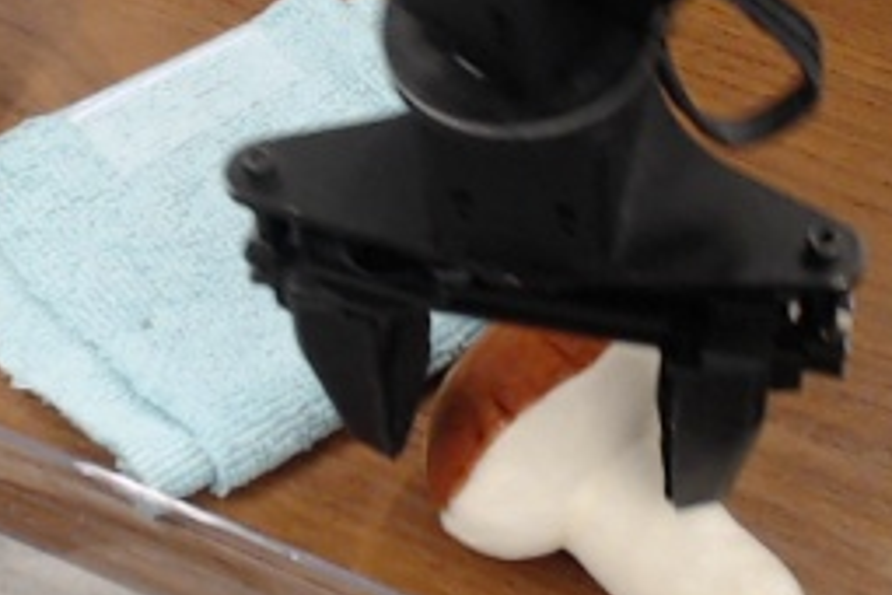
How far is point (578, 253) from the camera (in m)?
0.322
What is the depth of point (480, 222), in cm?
32.2
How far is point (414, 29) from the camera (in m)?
0.300
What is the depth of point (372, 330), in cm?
34.9
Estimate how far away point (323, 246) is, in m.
0.348
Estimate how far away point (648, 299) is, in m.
0.344
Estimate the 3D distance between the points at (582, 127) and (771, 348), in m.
0.064
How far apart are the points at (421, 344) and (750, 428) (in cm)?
7.1
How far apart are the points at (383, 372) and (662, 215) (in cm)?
6.0
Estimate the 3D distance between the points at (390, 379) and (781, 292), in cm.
7.2
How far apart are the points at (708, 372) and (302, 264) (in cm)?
6.8
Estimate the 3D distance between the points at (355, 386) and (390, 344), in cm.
0.9
